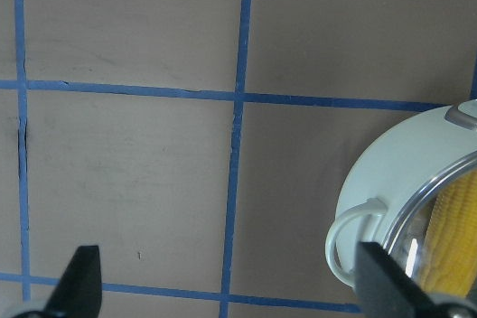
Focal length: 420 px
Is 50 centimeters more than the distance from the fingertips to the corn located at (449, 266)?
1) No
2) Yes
2
